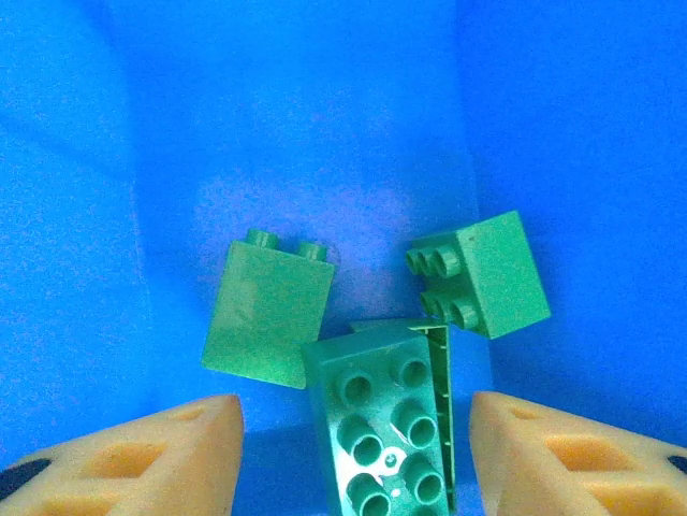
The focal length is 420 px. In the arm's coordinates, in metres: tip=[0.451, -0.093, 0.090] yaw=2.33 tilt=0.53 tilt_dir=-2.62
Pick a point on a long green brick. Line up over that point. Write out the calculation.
Long green brick: at (381, 425)
Where the gripper would land: (346, 398)
Offset right in the picture ≈ 0.009 m
Offset up in the picture ≈ -0.009 m
Picture right, in the arm's axes = (cos(yaw), sin(yaw)) = (cos(2.33), sin(2.33)) = (-0.688, 0.725)
Picture up, in the arm's axes = (-sin(yaw), cos(yaw)) = (-0.725, -0.688)
Move = offset right × picture right + offset up × picture up = 0.009 × (-0.688, 0.725) + (-0.009) × (-0.725, -0.688) = (0.000, 0.013) m
Goal = tip + move = (0.451, -0.093) + (0.000, 0.013) = (0.451, -0.080) m
Distance to move = √(0.000² + 0.013²) = 0.013 m
Already lined up (within 0.02 m)? 0.013 < 0.02, so yes
